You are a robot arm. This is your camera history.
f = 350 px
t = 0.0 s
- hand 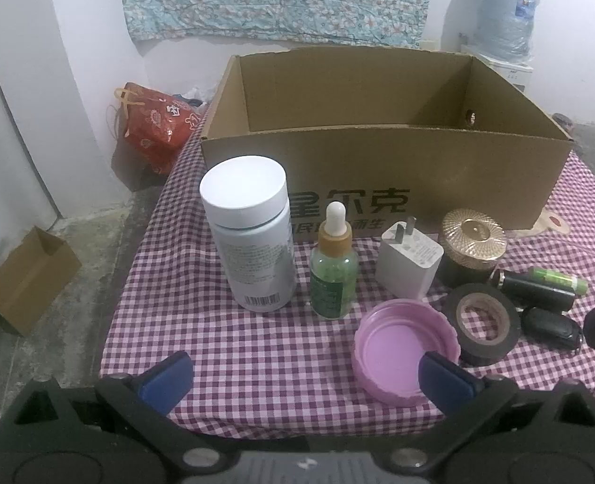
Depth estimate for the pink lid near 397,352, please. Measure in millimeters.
246

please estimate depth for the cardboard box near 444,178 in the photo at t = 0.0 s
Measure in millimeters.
272

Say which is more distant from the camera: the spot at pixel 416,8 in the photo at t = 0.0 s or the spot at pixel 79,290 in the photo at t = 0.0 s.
spot at pixel 416,8 in the photo at t = 0.0 s

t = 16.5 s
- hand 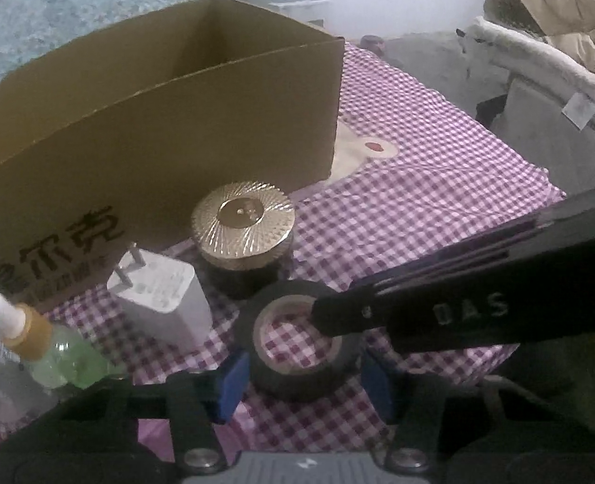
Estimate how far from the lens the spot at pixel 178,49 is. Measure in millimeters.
321

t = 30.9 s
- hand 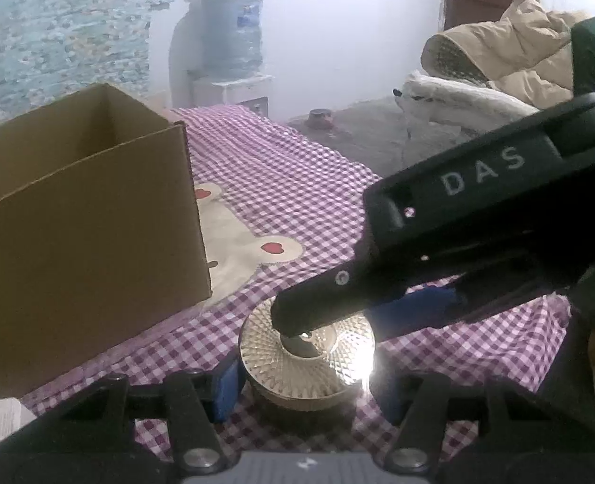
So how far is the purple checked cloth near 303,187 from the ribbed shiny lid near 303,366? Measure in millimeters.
246

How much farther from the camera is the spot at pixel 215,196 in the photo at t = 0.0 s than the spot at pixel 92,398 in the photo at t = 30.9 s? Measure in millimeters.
136

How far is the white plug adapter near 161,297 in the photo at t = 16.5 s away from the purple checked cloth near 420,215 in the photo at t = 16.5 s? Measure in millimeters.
193

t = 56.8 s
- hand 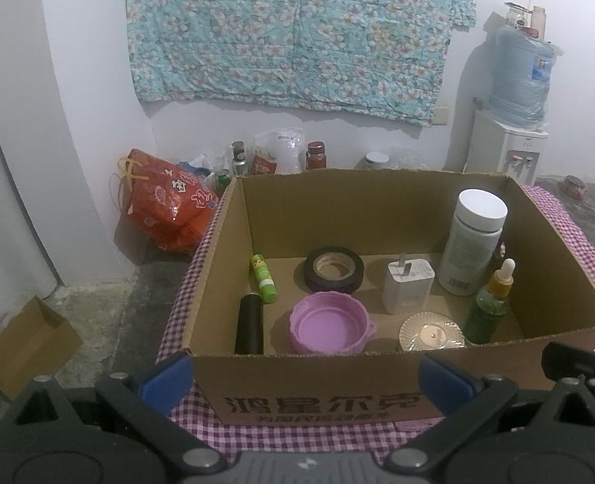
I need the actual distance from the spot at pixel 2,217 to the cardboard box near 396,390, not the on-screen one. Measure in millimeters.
1185

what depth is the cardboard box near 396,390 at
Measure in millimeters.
217

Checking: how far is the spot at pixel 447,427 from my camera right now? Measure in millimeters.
66

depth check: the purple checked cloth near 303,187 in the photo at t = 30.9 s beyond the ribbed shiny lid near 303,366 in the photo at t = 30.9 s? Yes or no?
Yes.

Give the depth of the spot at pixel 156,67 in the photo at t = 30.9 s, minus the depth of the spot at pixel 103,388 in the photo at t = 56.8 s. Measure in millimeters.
1195

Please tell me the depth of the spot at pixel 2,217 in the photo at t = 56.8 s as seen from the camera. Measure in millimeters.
830

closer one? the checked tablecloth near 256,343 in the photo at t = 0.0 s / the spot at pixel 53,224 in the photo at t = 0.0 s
checked tablecloth near 256,343 in the photo at t = 0.0 s

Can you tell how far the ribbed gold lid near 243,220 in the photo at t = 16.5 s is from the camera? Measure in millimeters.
197

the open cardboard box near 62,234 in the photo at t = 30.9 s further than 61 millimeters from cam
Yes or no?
Yes.

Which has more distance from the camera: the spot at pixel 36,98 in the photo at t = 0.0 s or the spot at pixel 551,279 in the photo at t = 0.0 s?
spot at pixel 36,98 in the photo at t = 0.0 s

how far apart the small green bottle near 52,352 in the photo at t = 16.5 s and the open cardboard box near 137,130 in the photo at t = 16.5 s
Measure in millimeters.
114

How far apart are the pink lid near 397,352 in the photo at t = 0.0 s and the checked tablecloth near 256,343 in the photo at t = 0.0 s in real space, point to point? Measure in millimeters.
107

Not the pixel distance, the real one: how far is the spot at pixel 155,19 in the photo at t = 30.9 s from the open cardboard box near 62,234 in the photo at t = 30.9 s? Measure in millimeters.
1437

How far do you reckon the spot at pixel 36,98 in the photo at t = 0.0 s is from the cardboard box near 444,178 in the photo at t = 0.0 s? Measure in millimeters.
1097

